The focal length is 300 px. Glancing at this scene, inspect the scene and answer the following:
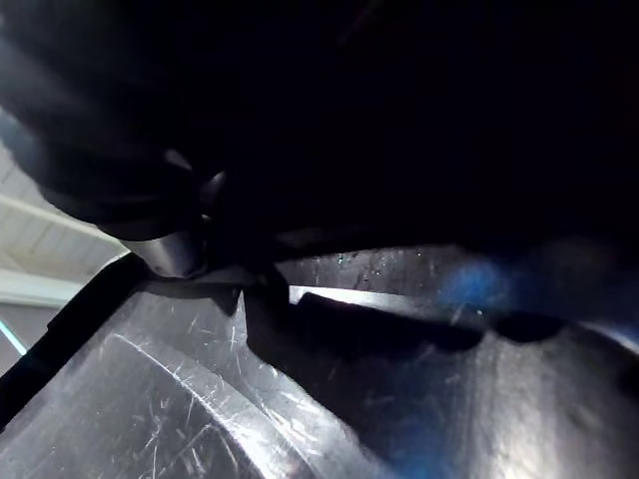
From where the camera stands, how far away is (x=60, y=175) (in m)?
0.052

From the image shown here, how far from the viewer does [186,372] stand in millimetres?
111

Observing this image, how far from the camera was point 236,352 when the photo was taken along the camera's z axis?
0.101 metres

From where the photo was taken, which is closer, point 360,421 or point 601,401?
point 601,401

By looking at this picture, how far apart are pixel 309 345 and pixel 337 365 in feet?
0.035

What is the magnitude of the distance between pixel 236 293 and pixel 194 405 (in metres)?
0.039

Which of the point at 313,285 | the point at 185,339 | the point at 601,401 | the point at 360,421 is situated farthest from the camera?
the point at 185,339

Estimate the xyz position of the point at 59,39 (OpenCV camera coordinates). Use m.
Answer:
(-0.032, -0.026, 0.037)

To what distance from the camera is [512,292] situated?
2.40 inches

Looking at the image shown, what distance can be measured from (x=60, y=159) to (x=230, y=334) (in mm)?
73

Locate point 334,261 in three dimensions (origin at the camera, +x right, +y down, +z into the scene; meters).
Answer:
(0.007, 0.003, 0.088)

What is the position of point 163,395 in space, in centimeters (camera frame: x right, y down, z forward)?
(-5.5, 5.4, 11.3)

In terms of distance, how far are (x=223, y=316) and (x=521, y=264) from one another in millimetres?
93

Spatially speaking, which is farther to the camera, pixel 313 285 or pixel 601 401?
pixel 313 285

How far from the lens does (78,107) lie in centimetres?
4.3

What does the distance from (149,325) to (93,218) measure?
10.0 cm

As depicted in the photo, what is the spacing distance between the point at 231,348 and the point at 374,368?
55mm

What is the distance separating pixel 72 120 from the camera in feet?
0.147

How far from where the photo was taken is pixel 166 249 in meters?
0.086

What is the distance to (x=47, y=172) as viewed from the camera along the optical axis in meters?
0.052

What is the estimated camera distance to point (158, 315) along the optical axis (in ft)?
0.475

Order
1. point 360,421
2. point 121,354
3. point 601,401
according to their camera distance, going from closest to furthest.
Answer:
point 601,401
point 360,421
point 121,354

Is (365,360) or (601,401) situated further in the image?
(365,360)
